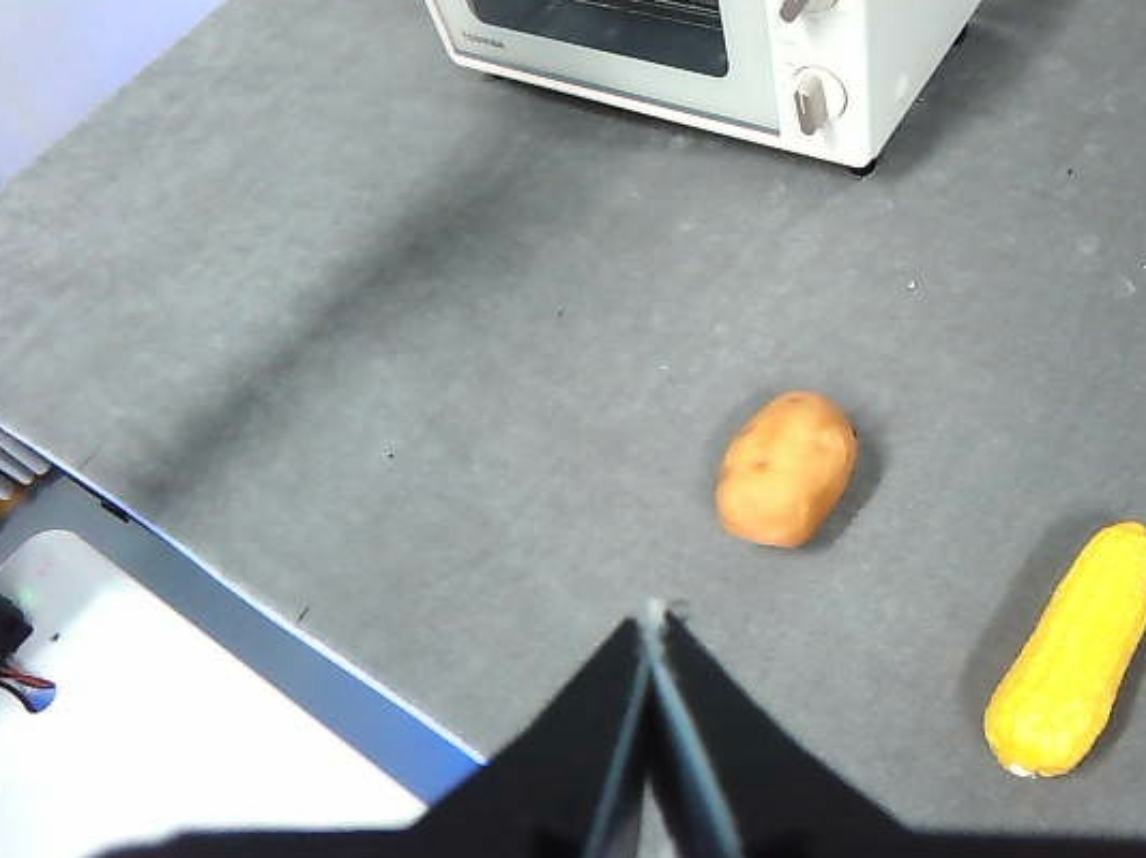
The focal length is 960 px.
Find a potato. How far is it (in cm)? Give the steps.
Pixel: (792, 457)
Opposite edges: (741, 537), (831, 401)
Apparent span = √((831 − 741)² + (537 − 401)²) = 163 px
Real span ≈ 8.6 cm
Depth = focal length × real span / apparent span = 960 × 8.6 / 163 = 50.7 cm
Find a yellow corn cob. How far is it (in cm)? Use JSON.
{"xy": [1050, 704], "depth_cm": 41.0}
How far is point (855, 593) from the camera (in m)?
0.496
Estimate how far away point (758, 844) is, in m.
0.075
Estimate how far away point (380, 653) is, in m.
0.530
